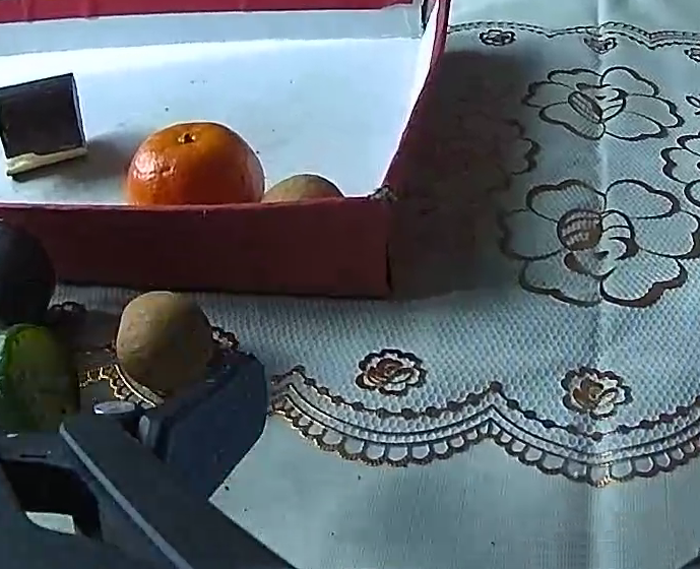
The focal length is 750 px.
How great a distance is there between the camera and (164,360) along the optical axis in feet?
0.61

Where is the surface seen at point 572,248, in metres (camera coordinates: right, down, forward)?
(0.068, -0.011, 0.226)

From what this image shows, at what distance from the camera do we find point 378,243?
207mm

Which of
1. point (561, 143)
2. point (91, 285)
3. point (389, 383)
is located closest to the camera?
point (389, 383)

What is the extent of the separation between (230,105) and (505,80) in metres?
0.12

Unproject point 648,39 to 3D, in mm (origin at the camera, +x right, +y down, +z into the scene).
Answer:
(147, -121, 344)

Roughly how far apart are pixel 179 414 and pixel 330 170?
17.8cm

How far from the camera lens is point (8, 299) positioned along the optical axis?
19.4 centimetres

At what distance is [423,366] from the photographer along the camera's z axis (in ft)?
0.64

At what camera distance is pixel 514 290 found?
21.4 centimetres

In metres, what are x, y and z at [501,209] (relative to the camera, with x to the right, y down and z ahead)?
(0.049, -0.024, 0.245)

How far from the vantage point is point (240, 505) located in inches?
6.68

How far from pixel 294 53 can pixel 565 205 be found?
16.5cm

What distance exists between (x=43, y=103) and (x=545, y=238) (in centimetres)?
19.1

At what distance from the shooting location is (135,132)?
0.30 meters

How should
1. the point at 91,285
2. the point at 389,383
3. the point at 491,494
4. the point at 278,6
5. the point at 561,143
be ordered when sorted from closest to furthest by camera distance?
the point at 491,494 → the point at 389,383 → the point at 91,285 → the point at 561,143 → the point at 278,6

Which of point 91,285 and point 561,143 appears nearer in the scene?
point 91,285

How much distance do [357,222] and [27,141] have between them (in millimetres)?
148

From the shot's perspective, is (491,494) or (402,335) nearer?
(491,494)

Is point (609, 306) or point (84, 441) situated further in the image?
point (609, 306)

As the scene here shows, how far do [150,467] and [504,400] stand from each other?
11.8cm

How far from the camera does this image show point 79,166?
28.8 centimetres

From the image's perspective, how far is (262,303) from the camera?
221 mm
